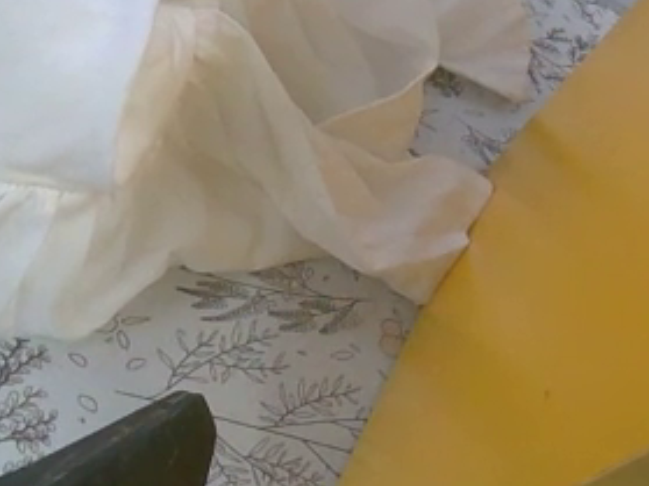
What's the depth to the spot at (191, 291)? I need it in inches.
13.2 inches
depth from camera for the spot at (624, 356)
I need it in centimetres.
15.8 centimetres
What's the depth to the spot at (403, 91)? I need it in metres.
0.339 metres
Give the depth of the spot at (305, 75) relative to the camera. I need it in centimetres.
34.6 centimetres
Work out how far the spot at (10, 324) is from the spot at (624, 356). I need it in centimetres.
20.1 centimetres
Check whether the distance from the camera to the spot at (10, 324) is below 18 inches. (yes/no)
yes
